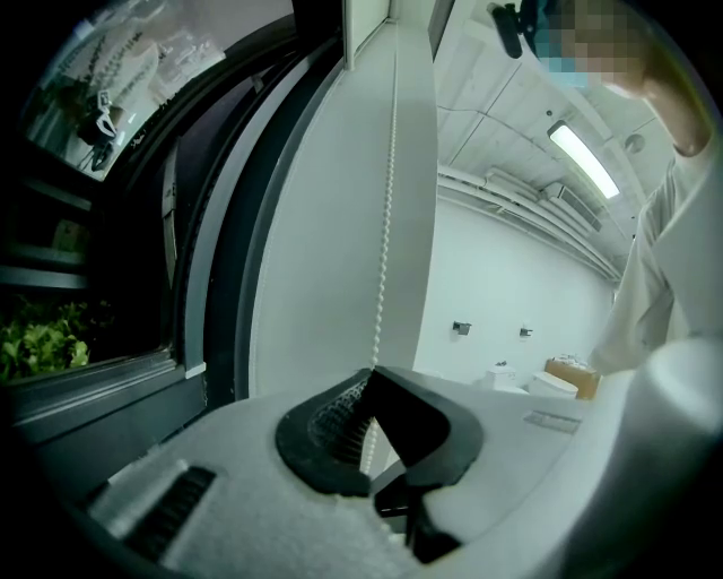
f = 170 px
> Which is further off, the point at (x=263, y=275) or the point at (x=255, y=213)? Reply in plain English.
The point at (x=263, y=275) sits farther back.
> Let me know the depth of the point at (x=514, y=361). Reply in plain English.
Depth: 164.0 cm.
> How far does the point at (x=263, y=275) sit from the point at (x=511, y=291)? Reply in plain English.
It's about 247.2 cm.
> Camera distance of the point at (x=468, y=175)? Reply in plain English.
Approximately 131.8 cm.
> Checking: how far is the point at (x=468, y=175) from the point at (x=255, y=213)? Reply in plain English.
About 188.7 cm.
